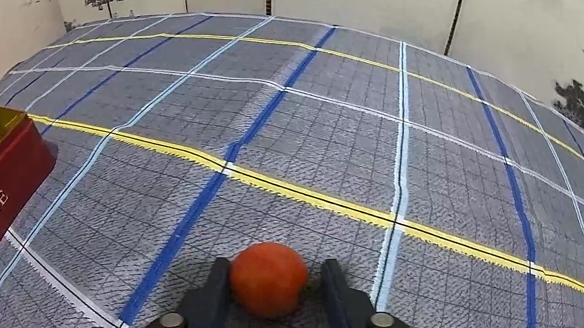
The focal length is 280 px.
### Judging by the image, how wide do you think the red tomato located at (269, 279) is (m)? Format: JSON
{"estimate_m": 0.030}

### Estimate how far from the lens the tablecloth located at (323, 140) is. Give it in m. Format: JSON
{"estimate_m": 0.187}

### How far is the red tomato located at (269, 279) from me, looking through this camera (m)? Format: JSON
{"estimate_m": 0.100}

